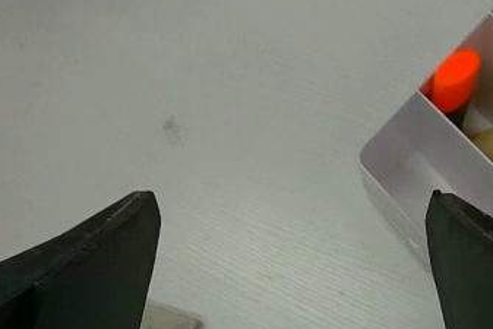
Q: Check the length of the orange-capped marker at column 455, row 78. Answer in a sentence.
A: It's 3.7 centimeters long.
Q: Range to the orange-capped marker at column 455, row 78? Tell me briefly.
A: Close to 29.3 centimeters.
